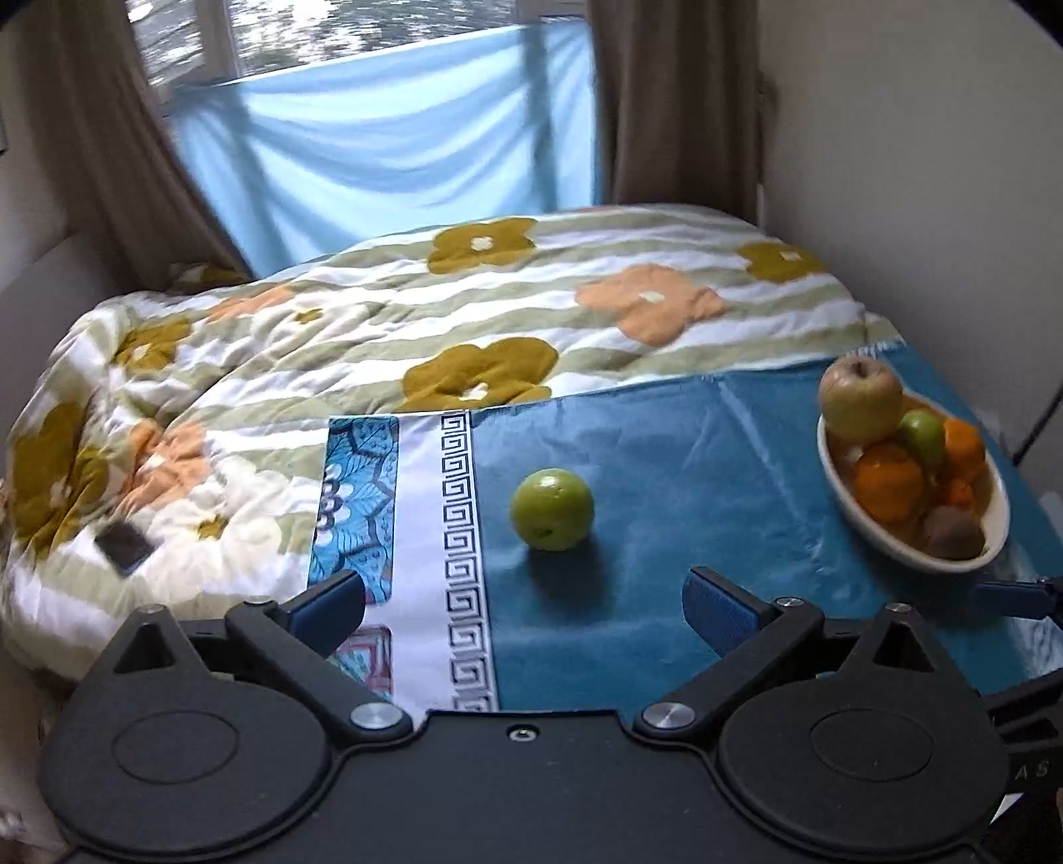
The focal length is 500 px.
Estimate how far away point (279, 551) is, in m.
0.59
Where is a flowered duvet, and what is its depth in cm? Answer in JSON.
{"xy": [179, 418], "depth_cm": 83.1}
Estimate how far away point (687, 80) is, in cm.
109.7
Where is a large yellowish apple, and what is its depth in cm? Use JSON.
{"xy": [862, 394], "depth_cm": 30.0}
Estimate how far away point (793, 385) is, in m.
0.44
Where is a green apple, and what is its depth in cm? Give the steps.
Location: (551, 508)
Endpoints: (510, 510), (594, 510)
Size in the image = 594 − 510 = 84 px
Physical size ≈ 5.5 cm
Distance = focal length × physical size / size in the image = 500 × 5.5 / 84 = 32.7 cm
